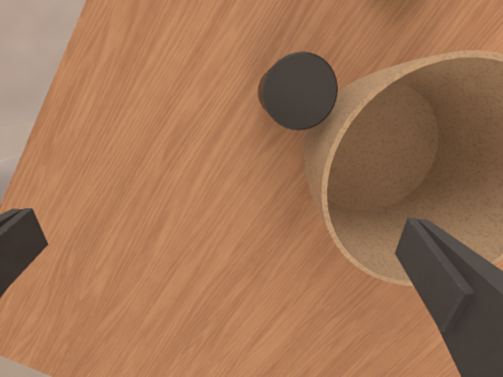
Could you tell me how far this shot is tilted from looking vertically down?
19 degrees
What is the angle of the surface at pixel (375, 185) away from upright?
90 degrees
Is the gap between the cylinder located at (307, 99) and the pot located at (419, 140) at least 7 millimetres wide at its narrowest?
No
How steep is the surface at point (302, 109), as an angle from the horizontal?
0 degrees
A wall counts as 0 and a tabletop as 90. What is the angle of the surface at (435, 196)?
7 degrees
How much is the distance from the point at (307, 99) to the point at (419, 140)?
130 millimetres
